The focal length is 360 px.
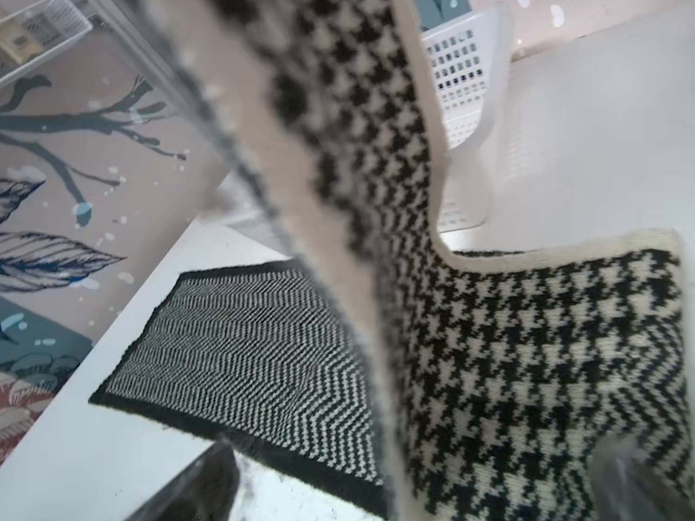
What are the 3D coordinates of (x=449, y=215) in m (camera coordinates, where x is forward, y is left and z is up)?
(0.316, -0.094, 0.039)

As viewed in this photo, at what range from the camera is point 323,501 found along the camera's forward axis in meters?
0.261

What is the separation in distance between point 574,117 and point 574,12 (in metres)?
0.245

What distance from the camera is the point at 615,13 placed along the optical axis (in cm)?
44.5

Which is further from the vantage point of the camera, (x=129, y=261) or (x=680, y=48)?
(x=129, y=261)

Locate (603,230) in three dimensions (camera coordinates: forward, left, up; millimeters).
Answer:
(252, -201, 22)

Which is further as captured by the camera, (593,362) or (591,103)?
(591,103)

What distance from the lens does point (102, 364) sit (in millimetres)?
599

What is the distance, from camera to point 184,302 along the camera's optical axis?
57.7 cm

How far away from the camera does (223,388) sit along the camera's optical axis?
39.9 cm

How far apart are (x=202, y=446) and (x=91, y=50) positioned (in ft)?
2.409

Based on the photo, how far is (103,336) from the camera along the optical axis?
66.5 centimetres

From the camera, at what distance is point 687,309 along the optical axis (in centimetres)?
19.1

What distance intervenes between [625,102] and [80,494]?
675 mm

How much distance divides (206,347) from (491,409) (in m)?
0.357

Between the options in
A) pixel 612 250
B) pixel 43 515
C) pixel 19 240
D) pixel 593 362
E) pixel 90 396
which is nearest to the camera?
pixel 593 362

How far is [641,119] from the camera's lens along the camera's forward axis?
293mm

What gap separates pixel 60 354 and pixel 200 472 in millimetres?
746

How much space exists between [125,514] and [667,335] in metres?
0.463

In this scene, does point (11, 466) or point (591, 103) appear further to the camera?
point (11, 466)

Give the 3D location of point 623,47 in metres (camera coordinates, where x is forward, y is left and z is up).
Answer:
(0.366, -0.321, 0.231)

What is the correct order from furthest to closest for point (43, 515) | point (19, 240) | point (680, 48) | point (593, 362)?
1. point (19, 240)
2. point (43, 515)
3. point (680, 48)
4. point (593, 362)

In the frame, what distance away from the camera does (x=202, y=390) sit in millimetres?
416
